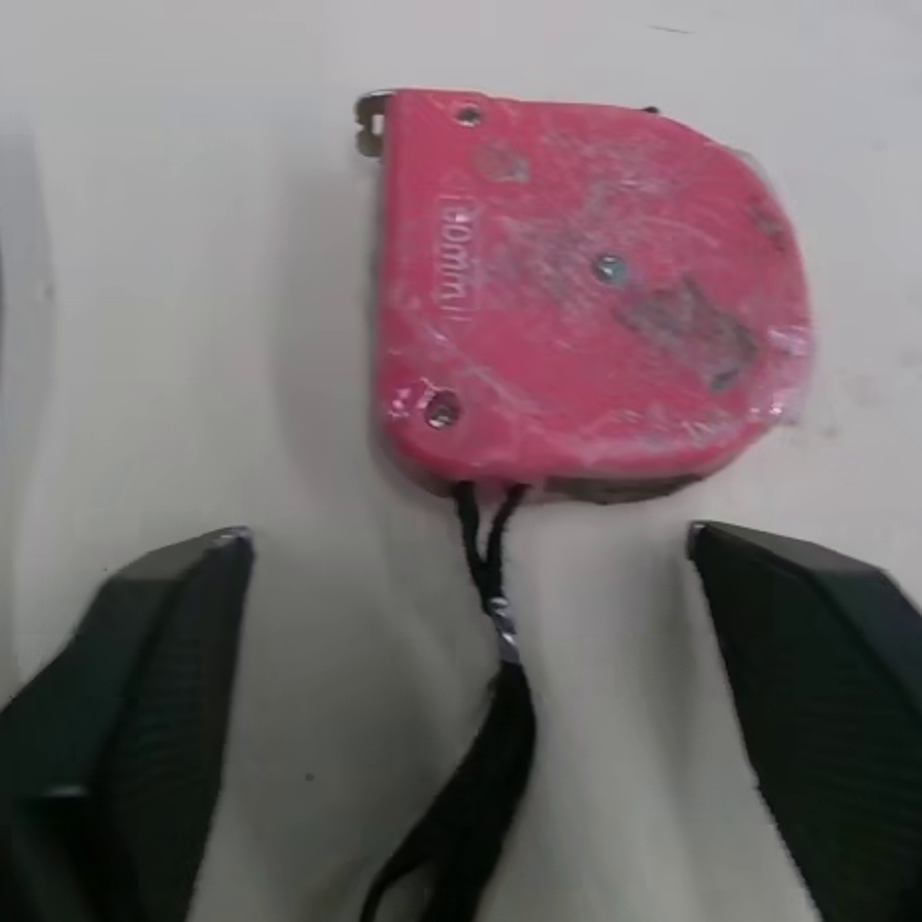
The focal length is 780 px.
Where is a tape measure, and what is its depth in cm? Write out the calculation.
Location: (579, 290)
Opposite edges: (377, 292), (803, 275)
Apparent size = √((803 - 377)² + (292 - 275)²) = 426 px
True size ≈ 6.1 cm
Depth = focal length · true size / apparent size = 780 · 6.1 / 426 = 11.2 cm
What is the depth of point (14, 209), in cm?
12.3
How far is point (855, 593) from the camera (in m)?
0.073
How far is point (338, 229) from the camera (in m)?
0.127
